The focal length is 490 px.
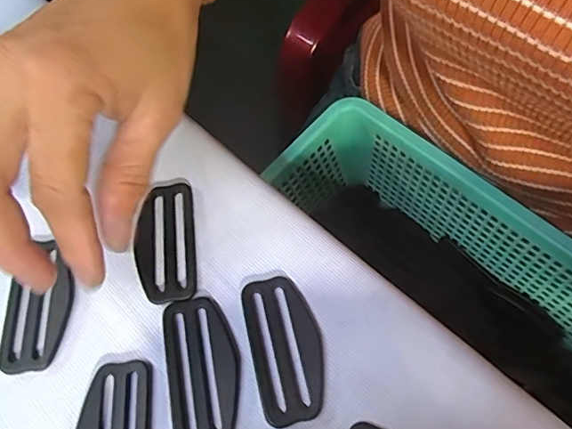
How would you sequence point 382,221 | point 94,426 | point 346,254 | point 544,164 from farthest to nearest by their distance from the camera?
point 382,221, point 544,164, point 346,254, point 94,426

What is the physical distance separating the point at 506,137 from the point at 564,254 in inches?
3.38

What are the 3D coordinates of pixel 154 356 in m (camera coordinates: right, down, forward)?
(-0.056, 0.060, 0.214)

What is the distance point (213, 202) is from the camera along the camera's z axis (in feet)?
0.801

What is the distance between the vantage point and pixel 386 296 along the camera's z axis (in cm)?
22.0

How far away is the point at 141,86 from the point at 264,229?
0.292 ft

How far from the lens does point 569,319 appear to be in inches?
13.64

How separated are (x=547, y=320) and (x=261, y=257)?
0.820 feet

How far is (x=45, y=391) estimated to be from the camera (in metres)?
0.210

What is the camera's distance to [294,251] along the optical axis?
0.759ft

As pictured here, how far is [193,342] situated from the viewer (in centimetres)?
21.5

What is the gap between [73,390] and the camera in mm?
210

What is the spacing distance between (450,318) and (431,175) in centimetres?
11.2

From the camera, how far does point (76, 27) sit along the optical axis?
16.2 cm

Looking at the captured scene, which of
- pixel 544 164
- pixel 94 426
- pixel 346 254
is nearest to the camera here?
pixel 94 426

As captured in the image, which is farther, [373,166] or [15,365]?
[373,166]

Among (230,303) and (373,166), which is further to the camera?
(373,166)

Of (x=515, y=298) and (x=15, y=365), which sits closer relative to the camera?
(x=15, y=365)

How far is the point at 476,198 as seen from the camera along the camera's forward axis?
33.3 centimetres

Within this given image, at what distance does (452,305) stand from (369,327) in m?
0.191

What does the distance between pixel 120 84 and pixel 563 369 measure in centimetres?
35.2

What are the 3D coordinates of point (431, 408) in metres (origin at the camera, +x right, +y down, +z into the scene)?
(0.057, 0.076, 0.200)

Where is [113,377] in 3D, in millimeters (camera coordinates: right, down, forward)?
(-71, 67, 209)
